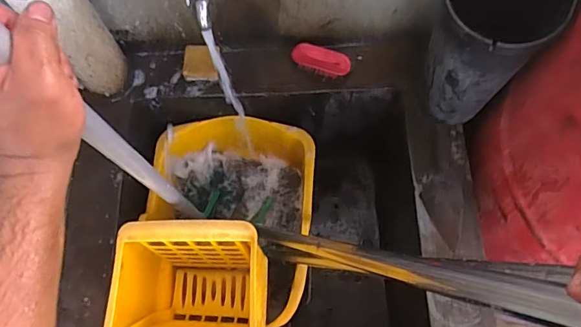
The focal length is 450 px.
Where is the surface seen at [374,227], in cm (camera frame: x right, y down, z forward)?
(25.6, 19.6, 138.3)

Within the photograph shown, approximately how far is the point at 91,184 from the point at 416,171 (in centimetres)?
68.5

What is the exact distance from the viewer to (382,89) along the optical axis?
1.06 metres

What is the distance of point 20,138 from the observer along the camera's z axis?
0.29m

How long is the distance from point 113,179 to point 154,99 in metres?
0.22

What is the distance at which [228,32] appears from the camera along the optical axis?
1.06m

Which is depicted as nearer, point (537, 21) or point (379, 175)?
point (537, 21)

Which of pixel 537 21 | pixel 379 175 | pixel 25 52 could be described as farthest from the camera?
pixel 379 175

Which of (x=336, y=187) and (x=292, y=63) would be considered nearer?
(x=292, y=63)

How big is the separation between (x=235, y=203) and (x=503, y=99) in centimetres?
71.6

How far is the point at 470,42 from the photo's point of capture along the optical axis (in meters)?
0.70

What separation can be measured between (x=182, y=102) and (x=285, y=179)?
34.1cm

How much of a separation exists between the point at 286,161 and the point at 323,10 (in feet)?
1.41

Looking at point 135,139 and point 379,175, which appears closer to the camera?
point 135,139

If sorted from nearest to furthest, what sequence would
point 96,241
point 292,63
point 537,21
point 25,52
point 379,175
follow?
point 25,52 → point 537,21 → point 96,241 → point 292,63 → point 379,175

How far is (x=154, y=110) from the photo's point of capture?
1106 millimetres

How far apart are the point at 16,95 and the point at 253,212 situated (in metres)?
0.93

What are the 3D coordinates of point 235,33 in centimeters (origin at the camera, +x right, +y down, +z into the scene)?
(-13.0, -30.6, 106.5)

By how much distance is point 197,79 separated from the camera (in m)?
1.06

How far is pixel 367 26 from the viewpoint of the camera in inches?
40.96

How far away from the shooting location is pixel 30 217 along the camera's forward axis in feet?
0.96

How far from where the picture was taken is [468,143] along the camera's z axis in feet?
3.28

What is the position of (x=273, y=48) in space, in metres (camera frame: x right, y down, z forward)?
(-0.041, -0.275, 1.080)
